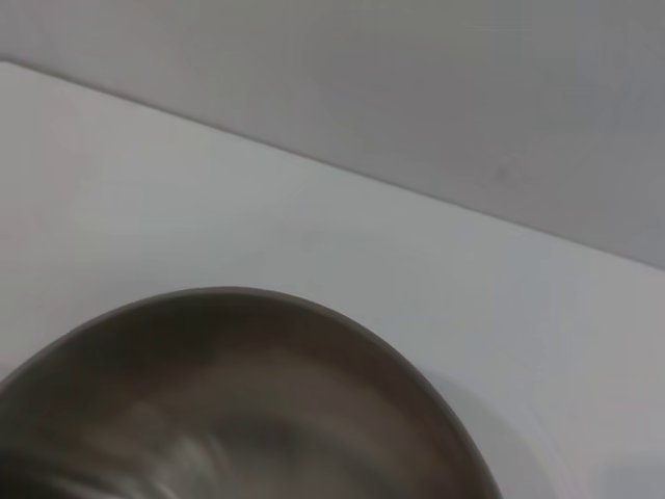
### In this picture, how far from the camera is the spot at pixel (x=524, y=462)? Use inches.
12.0 in.

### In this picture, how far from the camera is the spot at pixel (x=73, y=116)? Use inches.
18.4 in.

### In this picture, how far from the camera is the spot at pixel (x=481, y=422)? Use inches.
12.5 in.

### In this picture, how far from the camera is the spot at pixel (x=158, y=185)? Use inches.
16.6 in.

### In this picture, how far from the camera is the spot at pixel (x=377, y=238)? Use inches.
15.4 in.

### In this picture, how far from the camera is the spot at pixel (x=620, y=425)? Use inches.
12.4 in.

